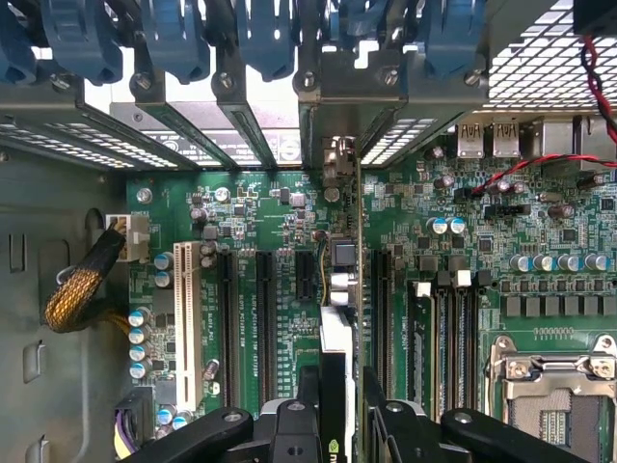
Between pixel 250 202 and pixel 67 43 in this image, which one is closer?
pixel 67 43

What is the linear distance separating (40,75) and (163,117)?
0.03 metres

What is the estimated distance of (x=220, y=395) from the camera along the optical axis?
0.20 metres

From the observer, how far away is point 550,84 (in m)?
0.14

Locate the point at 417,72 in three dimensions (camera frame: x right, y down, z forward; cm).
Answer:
(2.7, -4.0, 9.3)

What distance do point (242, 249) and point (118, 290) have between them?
68 mm

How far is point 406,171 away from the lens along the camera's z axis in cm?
20.4

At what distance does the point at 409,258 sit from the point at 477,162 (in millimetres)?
64

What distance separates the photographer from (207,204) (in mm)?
204

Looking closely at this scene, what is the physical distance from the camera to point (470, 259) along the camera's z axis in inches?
8.09

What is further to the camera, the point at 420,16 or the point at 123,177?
the point at 123,177

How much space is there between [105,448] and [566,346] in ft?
0.82

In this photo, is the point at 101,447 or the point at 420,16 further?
the point at 101,447

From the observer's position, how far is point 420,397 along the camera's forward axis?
20.5 centimetres

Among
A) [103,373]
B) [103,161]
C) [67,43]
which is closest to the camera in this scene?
[67,43]

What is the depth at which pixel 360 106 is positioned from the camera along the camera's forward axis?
0.10 m

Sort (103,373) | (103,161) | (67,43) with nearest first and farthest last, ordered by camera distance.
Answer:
(67,43)
(103,161)
(103,373)

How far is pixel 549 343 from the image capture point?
0.21 m

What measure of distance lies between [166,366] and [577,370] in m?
0.22

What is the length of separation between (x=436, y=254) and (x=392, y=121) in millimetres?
113

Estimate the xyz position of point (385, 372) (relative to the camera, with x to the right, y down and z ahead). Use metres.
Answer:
(0.042, 0.074, 0.204)

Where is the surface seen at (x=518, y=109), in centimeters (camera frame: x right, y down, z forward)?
(9.3, -5.6, 16.7)

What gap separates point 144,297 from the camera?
20.3cm
